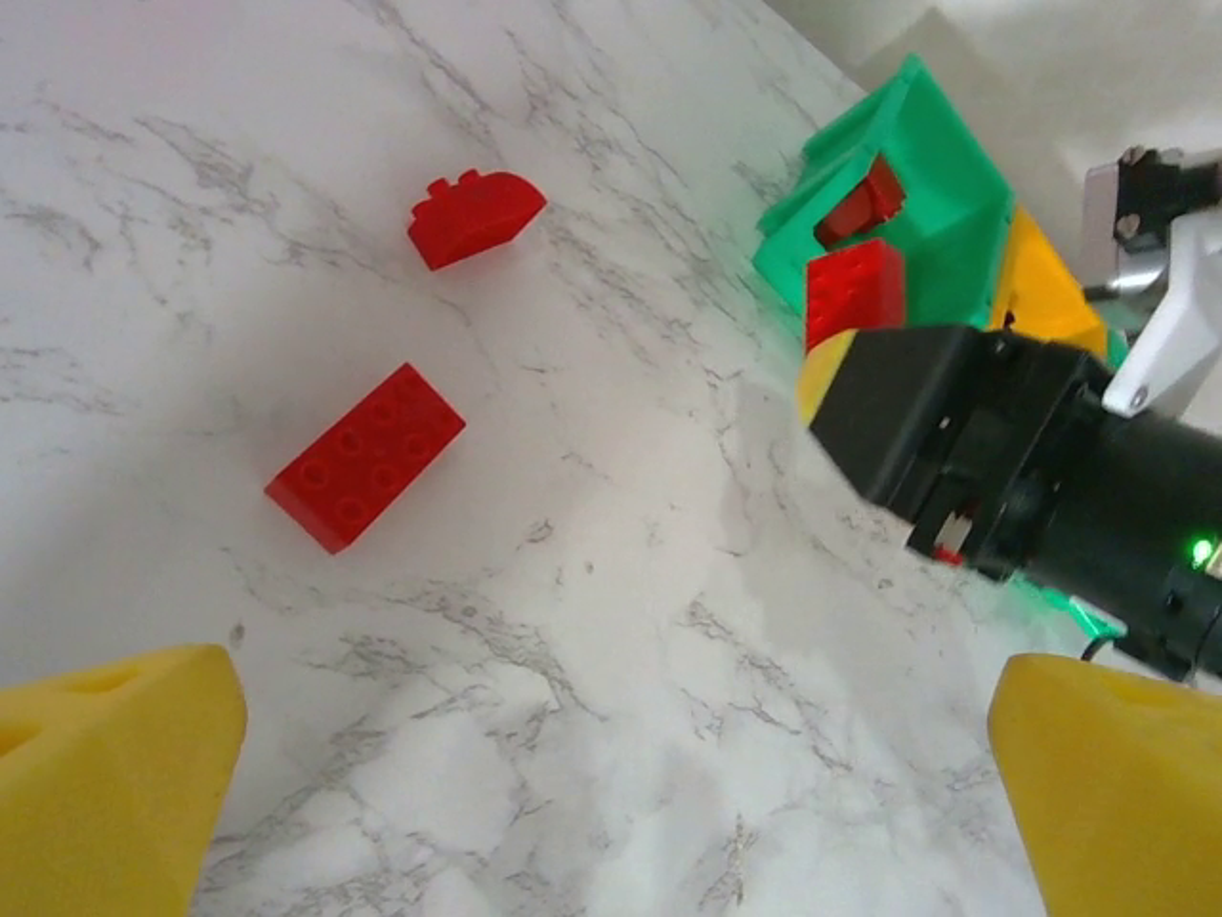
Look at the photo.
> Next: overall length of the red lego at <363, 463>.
6.4 cm
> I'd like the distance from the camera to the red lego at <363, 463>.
24.5 cm
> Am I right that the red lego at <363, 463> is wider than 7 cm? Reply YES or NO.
NO
